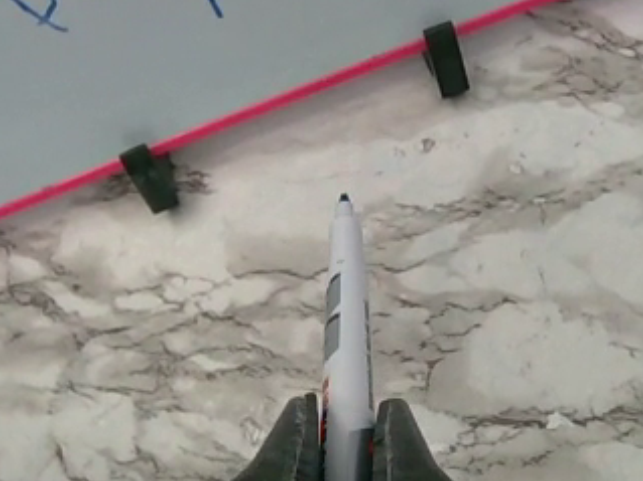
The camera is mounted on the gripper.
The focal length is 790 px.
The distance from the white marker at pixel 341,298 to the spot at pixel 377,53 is 8.0 inches.
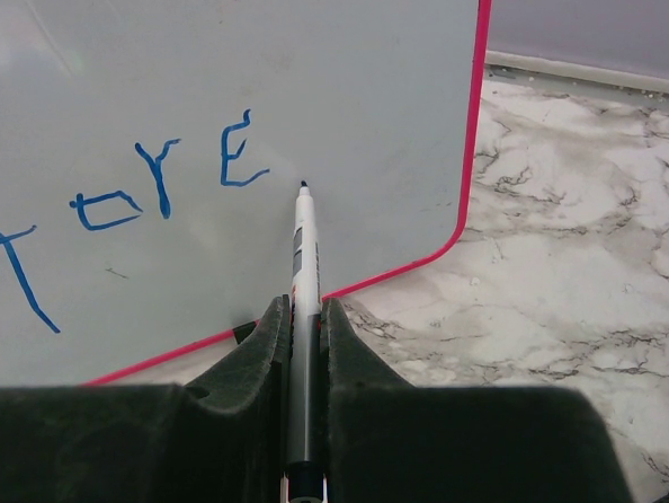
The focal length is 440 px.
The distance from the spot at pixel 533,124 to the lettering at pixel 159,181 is 11.6 inches.
